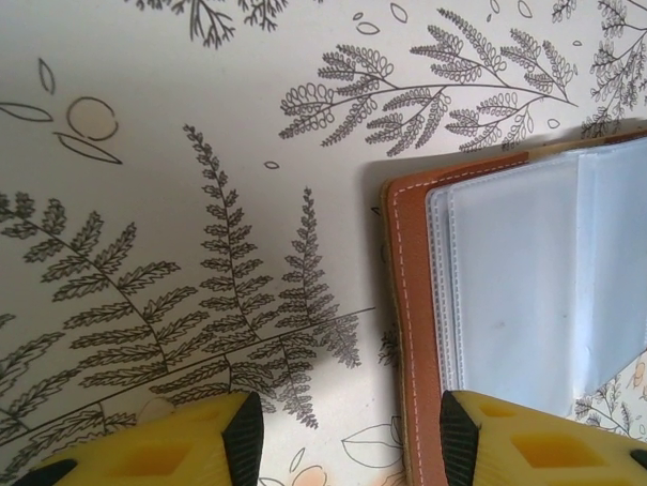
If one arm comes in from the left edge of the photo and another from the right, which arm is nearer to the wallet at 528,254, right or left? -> right
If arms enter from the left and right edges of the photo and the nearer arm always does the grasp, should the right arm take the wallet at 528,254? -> yes
